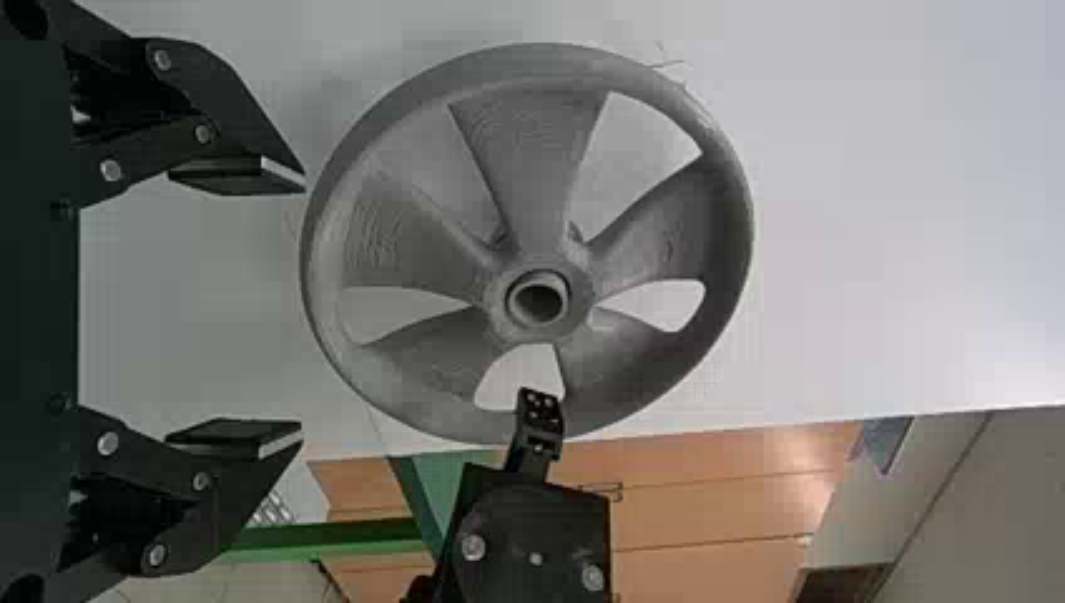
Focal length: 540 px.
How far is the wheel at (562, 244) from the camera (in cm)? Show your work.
Physical size ≈ 26.4 cm
Edges: (302, 244), (752, 244)
Apparent size = 752 - 302 = 450 px
Distance = focal length × physical size / apparent size = 540 × 26.4 / 450 = 31.7 cm
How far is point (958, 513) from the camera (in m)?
1.987
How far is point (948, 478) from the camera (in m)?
2.028
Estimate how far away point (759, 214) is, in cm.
42.7
